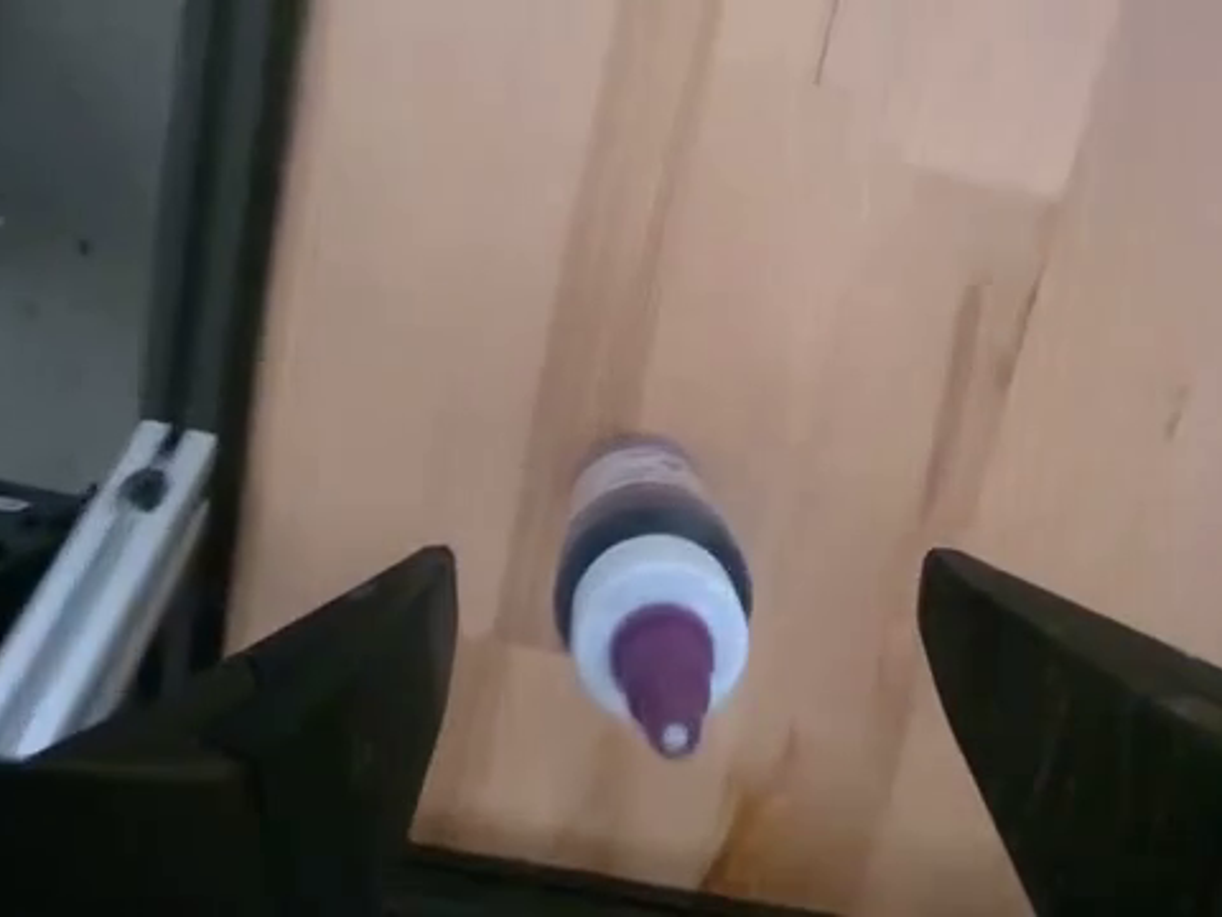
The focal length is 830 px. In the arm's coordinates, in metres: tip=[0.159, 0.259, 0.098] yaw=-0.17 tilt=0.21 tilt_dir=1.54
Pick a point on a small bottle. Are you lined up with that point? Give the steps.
Small bottle: pixel (653, 594)
Where the gripper would land: (698, 568)
Offset right in the picture: about -0.007 m
Offset up in the picture: about -0.002 m
Picture right, in the arm's axes = (cos(yaw), sin(yaw)) = (cos(-0.17), sin(-0.17)) = (0.986, -0.169)
Picture up, in the arm's axes = (-sin(yaw), cos(yaw)) = (0.169, 0.986)
Move = offset right * picture right + offset up * picture up = -0.007 * (0.986, -0.169) + (-0.002) * (0.169, 0.986) = (-0.007, -0.001) m
New position = tip + move = (0.159, 0.259) + (-0.007, -0.001) = (0.152, 0.258) m
Distance to move = sqrt((-0.007)^2 + (-0.001)^2) = 0.007 m
Lined up (within 0.02 m)? 0.007 < 0.02, so yes
